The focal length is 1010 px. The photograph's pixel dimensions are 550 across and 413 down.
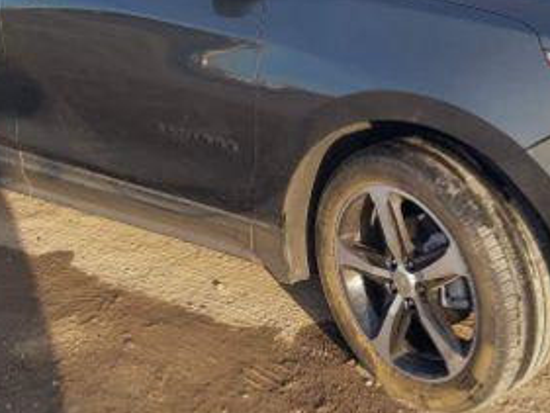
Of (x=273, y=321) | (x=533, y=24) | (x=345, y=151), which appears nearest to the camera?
(x=533, y=24)

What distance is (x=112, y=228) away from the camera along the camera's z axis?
4.41 m

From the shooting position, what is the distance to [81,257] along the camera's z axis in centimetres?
415

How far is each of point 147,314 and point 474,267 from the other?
4.64ft

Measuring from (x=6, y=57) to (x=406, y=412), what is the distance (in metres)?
1.89

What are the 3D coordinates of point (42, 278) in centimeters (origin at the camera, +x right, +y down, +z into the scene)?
(-90, 28, 399)

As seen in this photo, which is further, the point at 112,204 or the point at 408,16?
the point at 112,204

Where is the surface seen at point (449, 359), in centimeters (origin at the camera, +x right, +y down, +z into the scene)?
(50, 43, 290)

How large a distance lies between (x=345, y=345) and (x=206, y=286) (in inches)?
27.2

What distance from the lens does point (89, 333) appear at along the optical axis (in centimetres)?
356

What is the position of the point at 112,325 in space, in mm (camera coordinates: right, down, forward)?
(-567, 414, 3602)

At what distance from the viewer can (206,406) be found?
3.12 m

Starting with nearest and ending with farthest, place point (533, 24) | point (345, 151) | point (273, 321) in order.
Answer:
point (533, 24) < point (345, 151) < point (273, 321)

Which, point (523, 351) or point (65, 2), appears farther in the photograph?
point (65, 2)

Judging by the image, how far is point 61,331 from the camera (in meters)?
3.58

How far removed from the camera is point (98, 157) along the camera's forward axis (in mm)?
3517

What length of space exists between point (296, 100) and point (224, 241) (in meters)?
0.64

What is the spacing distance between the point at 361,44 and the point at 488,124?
1.42ft

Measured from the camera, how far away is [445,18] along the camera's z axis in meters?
2.62

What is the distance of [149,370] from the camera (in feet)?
10.9

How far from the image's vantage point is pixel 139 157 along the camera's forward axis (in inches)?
133

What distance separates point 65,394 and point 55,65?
1106 mm

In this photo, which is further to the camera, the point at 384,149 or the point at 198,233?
the point at 198,233
